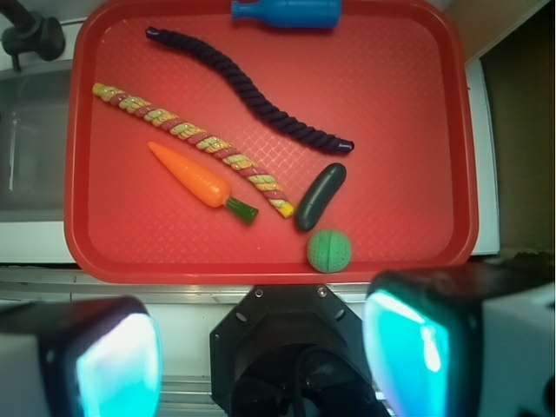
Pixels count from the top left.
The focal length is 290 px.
Q: distance between the plastic pickle seen at column 320, row 196 and pixel column 516, row 182?
[a] 205 mm
[b] 130 mm
Answer: a
the depth at the plastic pickle seen at column 320, row 196?
[a] 263 mm
[b] 430 mm
Answer: a
how far away is pixel column 347, row 184 from the camera in this shot
[a] 509 mm
[b] 280 mm
Answer: b
Estimate the camera's range to pixel column 129, row 150.
[a] 172 mm
[b] 447 mm
[c] 107 mm
[d] 277 mm
Answer: d
Find out if pixel column 352, row 292 is farther than 700 mm from the camera
[a] No
[b] Yes
Answer: a
Estimate the distance between the camera and pixel column 159, row 46.
[a] 283 mm
[b] 181 mm
Answer: a
